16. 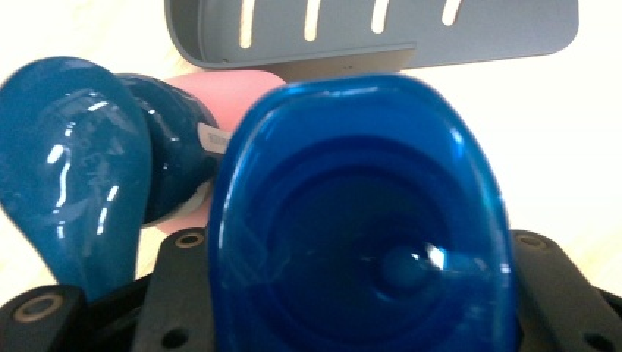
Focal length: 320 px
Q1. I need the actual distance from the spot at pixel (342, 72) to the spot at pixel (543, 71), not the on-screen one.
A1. 11.7 centimeters

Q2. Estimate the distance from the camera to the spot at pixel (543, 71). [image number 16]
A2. 18.3 centimeters

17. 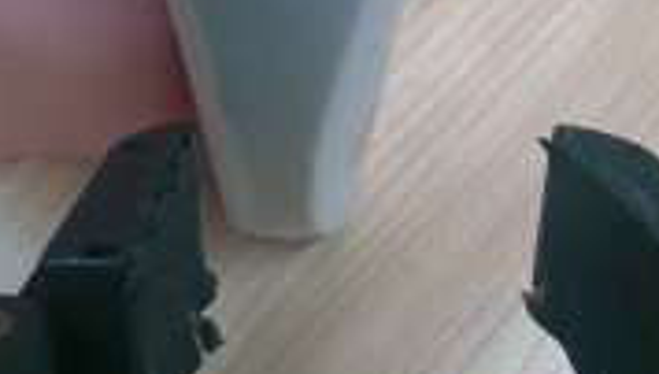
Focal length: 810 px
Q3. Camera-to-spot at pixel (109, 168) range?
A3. 9.2 centimeters

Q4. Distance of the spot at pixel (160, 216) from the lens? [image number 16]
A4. 8.1 centimeters

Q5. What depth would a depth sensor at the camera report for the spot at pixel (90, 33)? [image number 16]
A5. 20.8 centimeters

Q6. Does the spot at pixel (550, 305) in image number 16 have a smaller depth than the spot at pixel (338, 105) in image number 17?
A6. Yes

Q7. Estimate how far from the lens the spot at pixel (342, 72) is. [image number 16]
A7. 17.9 centimeters

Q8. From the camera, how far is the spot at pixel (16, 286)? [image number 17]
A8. 18.0 centimeters

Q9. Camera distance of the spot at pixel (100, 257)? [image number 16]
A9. 6.5 centimeters

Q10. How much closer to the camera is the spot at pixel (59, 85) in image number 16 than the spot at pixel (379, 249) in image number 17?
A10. 12.3 centimeters

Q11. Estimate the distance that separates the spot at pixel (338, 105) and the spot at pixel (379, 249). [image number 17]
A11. 8.7 centimeters

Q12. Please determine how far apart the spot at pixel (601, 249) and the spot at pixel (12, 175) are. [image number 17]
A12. 14.4 centimeters

